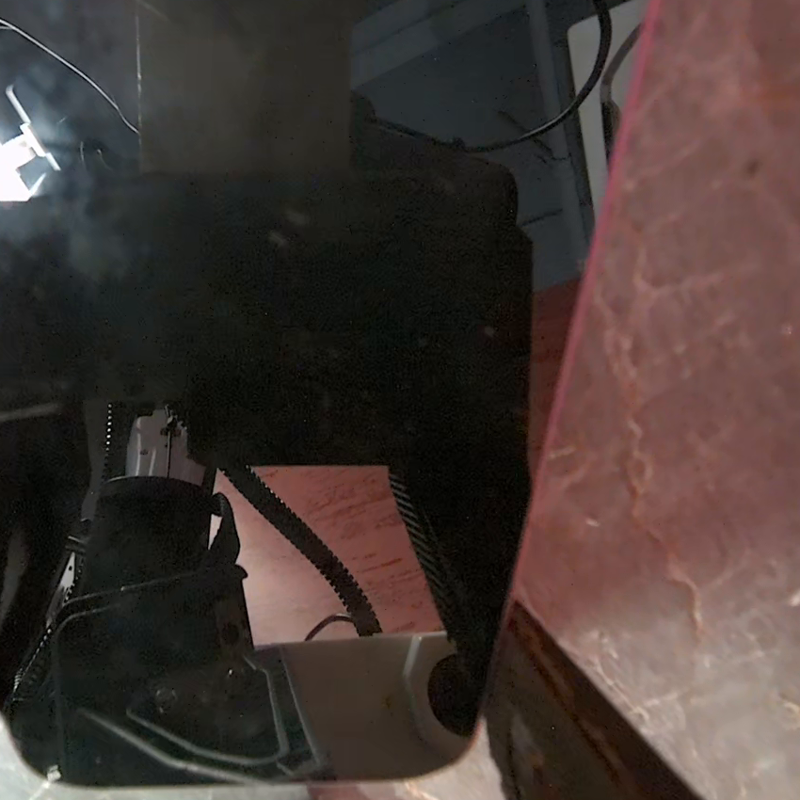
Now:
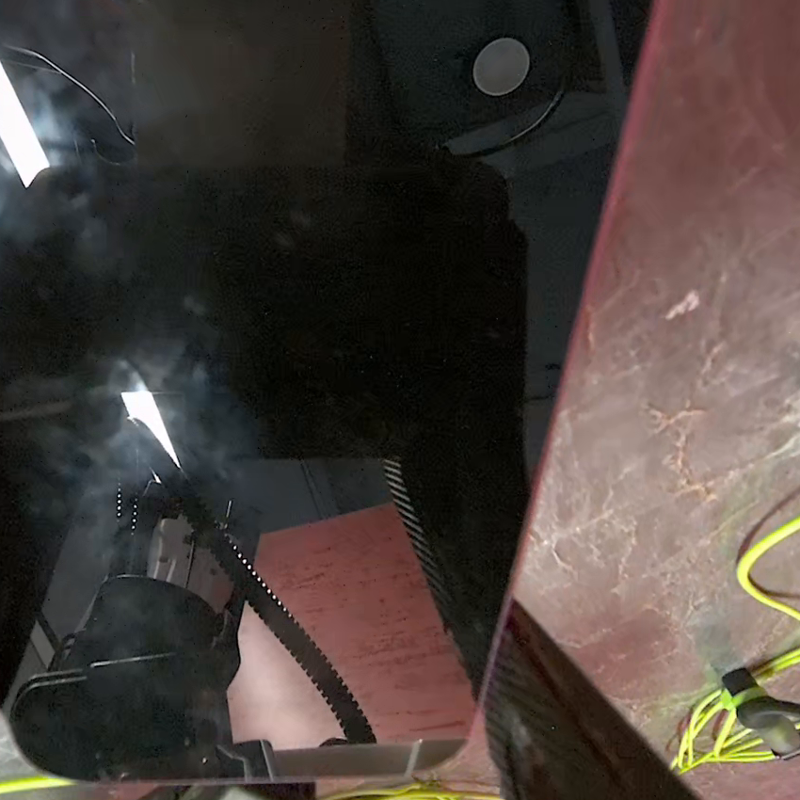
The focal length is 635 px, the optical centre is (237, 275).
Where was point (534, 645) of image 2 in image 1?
on the gripper
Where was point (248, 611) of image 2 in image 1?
moved
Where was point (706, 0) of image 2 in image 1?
[794, 300]
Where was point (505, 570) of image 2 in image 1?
on the gripper
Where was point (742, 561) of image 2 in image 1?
out of view
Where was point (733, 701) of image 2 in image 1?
out of view
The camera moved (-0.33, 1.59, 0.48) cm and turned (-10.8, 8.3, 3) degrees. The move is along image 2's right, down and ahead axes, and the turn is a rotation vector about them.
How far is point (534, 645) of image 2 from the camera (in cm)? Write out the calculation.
Same point in image 1: it moves with the camera, so can't triangulate
Depth by eye ≈ 8.2 cm
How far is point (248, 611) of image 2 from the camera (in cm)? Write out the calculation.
Same point in image 1: it moved, so can't triangulate
Depth by eye ≈ 9.0 cm
